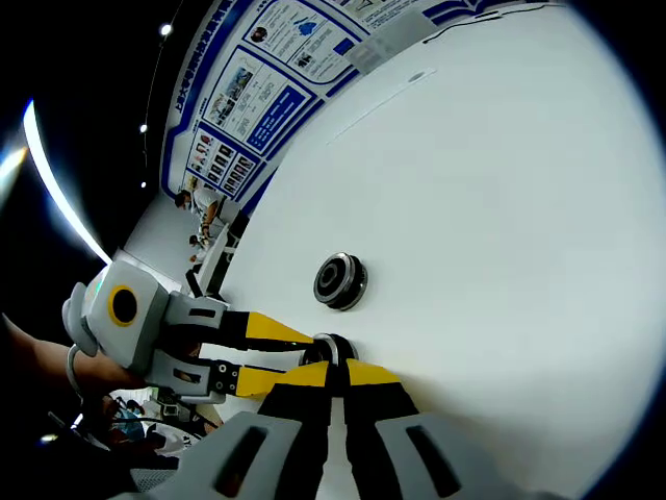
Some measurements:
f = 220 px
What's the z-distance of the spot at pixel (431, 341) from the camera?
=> Around 4.1 inches.
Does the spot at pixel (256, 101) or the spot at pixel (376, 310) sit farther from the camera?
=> The spot at pixel (256, 101).
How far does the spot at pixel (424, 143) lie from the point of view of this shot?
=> Around 7.5 inches.
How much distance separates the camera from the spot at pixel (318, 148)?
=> Around 19.9 inches.
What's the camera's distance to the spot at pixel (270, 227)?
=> Around 18.3 inches.
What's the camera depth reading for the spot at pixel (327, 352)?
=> Around 5.1 inches.
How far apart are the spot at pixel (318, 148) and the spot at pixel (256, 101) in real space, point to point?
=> Around 83.9 inches.
